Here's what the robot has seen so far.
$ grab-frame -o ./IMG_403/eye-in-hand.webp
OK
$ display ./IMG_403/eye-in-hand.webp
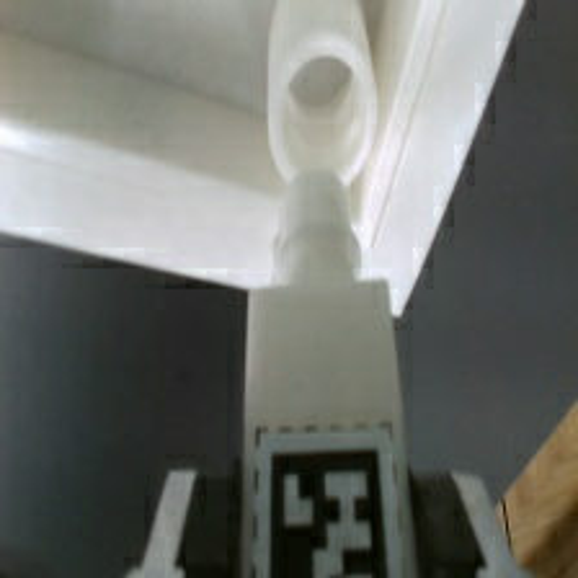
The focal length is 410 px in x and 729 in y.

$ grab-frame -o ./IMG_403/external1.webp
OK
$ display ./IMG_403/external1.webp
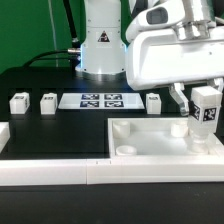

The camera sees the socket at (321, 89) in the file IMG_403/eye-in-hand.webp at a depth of 0.146 metres.
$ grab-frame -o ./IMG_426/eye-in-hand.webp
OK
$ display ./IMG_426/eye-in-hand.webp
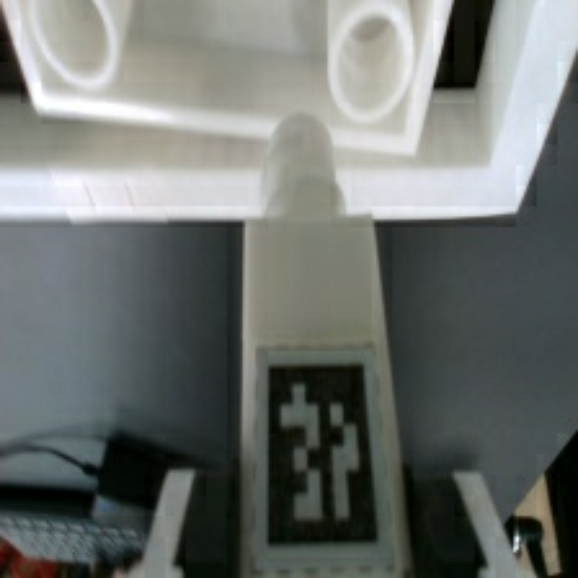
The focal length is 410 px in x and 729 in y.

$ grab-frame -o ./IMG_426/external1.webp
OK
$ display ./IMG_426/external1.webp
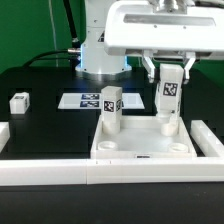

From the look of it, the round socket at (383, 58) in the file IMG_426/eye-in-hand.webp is 0.172 metres from the camera.
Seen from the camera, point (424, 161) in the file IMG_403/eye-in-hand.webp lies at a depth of 0.131 metres.
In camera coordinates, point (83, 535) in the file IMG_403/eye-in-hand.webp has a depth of 0.295 metres.
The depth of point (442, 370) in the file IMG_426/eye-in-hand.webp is 0.326 metres.
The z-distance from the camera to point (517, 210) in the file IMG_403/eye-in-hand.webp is 0.180 metres.
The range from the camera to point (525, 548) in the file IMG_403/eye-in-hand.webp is 2.073 metres.
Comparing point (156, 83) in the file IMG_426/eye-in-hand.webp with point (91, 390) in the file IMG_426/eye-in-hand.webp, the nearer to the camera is point (156, 83) in the file IMG_426/eye-in-hand.webp.
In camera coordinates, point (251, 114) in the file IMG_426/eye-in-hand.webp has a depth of 0.176 metres.
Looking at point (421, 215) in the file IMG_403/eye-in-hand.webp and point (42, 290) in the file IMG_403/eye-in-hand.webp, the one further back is point (42, 290) in the file IMG_403/eye-in-hand.webp.
